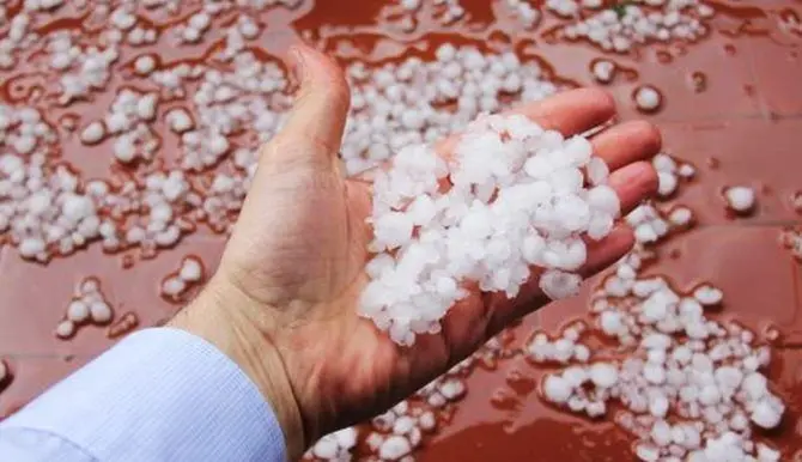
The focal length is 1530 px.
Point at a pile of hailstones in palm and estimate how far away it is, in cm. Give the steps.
Pixel: (481, 220)
Endpoints: (362, 297), (601, 160)
Apparent span = √((601 - 362)² + (297 - 160)²) = 275 px
True span ≈ 10.0 cm
Depth = focal length · true span / apparent span = 1530 · 10.0 / 275 = 55.6 cm
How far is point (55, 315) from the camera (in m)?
0.69
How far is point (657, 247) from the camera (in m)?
0.69
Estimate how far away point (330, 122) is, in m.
0.56
